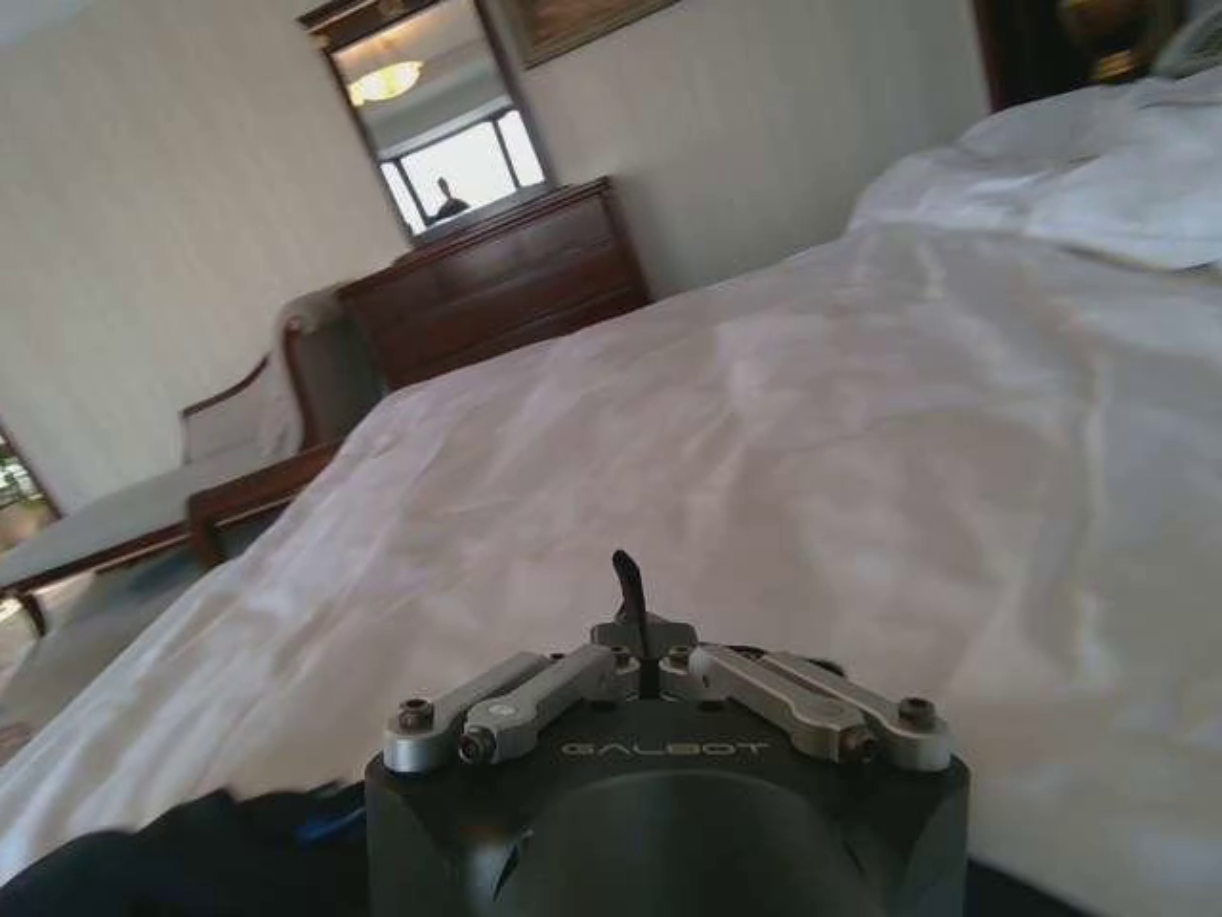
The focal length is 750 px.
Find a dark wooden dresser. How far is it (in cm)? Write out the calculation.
Pixel: (548, 268)
Edge pixels: (363, 332), (627, 238)
Apparent span = sqrt((627 - 363)^2 + (332 - 238)^2) = 280 px
Physical span ≈ 112.5 cm
Depth = focal length * physical span / apparent span = 750 * 112.5 / 280 = 301.3 cm
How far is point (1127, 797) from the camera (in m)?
0.253
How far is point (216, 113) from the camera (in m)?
3.196
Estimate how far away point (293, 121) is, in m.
3.195
